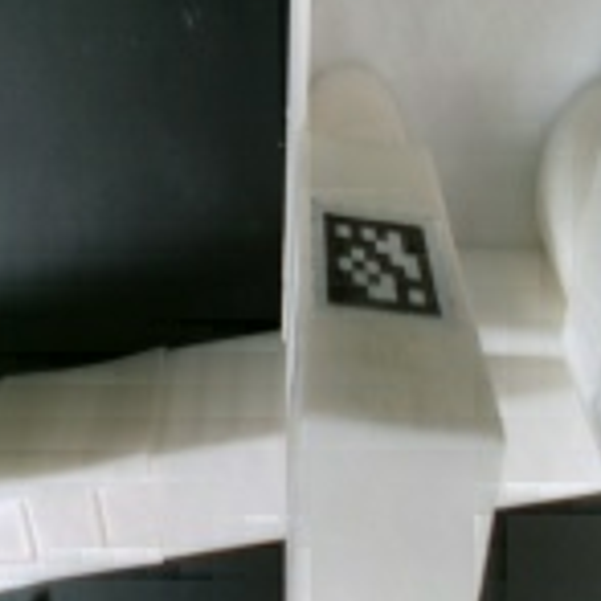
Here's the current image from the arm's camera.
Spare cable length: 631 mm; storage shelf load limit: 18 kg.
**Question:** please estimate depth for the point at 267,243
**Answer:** I'd say 7.3 inches.

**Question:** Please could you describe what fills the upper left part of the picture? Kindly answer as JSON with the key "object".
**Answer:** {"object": "a dark, nearly black, plain surface"}

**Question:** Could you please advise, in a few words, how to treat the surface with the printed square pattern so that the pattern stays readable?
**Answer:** Keep it clean and unscratched.

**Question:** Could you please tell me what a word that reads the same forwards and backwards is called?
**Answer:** A word that reads the same forwards and backwards is called a palindrome.

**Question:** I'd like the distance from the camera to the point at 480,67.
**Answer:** Maybe 6.7 inches.

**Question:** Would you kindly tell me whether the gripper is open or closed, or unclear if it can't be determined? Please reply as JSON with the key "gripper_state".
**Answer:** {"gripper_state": "unclear"}

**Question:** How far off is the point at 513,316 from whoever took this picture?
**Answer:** Roughly 6.7 inches from the viewpoint.

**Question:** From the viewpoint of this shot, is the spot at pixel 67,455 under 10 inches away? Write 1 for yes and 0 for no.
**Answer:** 1

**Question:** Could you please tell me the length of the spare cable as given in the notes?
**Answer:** The spare cable is 631 mm long.

